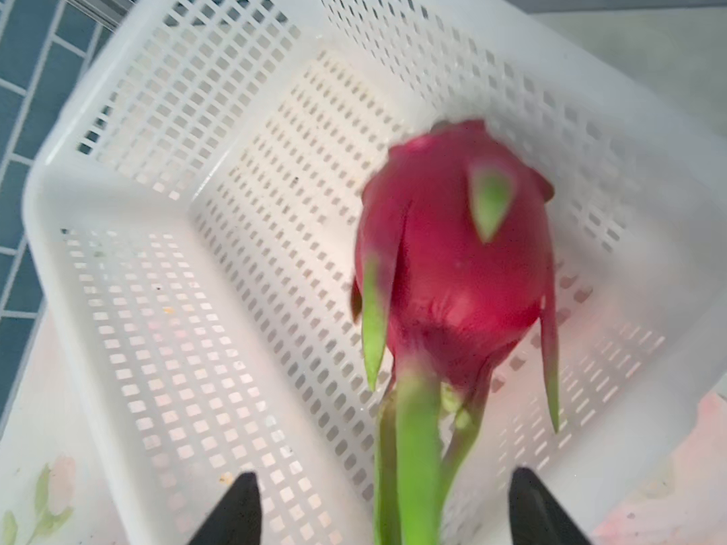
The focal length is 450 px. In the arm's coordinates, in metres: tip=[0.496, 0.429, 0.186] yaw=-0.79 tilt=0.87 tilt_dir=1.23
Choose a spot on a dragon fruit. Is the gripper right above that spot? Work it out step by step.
Dragon fruit: at (454, 263)
Spot straight below the gripper: (512, 428)
Gap right in the picture ≈ -0.002 m
Gap up in the picture ≈ 0.060 m
Picture right, in the arm's axes = (cos(yaw), sin(yaw)) = (cos(-0.79), sin(-0.79)) = (0.704, -0.710)
Picture up, in the arm's axes = (-sin(yaw), cos(yaw)) = (0.710, 0.704)
Move = gap right * picture right + gap up * picture up = -0.002 * (0.704, -0.710) + 0.060 * (0.710, 0.704) = (0.041, 0.044) m
New position = tip + move = (0.496, 0.429) + (0.041, 0.044) = (0.537, 0.473) m
Length of the move = sqrt(0.041^2 + 0.044^2) = 0.060 m
Lined up (within 0.02 m)? 0.060 >= 0.02, so no
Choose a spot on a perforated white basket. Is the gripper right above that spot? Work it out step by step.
Perforated white basket: at (301, 39)
Spot straight below the gripper: (512, 428)
Gap right in the picture ≈ -0.145 m
Gap up in the picture ≈ 0.264 m
Picture right, in the arm's axes = (cos(yaw), sin(yaw)) = (cos(-0.79), sin(-0.79)) = (0.704, -0.710)
Picture up, in the arm's axes = (-sin(yaw), cos(yaw)) = (0.710, 0.704)
Move = gap right * picture right + gap up * picture up = -0.145 * (0.704, -0.710) + 0.264 * (0.710, 0.704) = (0.085, 0.289) m
New position = tip + move = (0.496, 0.429) + (0.085, 0.289) = (0.581, 0.718) m
Length of the move = sqrt(0.085^2 + 0.289^2) = 0.301 m
Lined up (within 0.02 m)? 0.301 >= 0.02, so no
